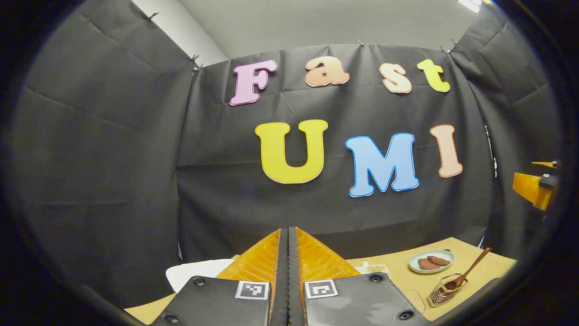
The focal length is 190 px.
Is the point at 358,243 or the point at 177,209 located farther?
the point at 177,209

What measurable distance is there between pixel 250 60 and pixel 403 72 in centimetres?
102.4

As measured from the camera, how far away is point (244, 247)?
0.835 m

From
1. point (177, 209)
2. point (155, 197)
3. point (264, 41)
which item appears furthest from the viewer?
point (264, 41)

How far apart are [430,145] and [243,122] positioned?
1.005 metres

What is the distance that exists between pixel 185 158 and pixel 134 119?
16.61 inches

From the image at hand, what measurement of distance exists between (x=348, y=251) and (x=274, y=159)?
24.11 inches

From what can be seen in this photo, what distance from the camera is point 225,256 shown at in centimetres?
84.5

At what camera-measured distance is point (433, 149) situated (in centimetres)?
71.3

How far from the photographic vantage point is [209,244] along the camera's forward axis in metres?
0.867

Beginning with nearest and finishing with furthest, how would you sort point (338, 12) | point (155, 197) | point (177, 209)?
1. point (155, 197)
2. point (177, 209)
3. point (338, 12)

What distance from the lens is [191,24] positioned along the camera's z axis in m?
1.540

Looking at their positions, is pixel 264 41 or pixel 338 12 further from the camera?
pixel 264 41

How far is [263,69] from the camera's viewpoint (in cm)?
103.7

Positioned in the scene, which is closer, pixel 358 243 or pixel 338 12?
pixel 358 243

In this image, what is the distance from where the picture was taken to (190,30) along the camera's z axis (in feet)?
5.156

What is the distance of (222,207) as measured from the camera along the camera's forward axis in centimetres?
88.8

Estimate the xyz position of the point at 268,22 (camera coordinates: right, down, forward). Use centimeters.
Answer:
(-28.3, -214.9, 180.0)

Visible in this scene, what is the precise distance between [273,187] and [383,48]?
1.232m

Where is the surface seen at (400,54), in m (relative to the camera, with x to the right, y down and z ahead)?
(0.759, -0.799, 0.859)

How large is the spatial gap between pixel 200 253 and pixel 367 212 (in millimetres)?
937

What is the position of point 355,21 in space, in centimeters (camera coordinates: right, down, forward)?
(85.0, -197.3, 151.9)

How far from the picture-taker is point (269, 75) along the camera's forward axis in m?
1.007
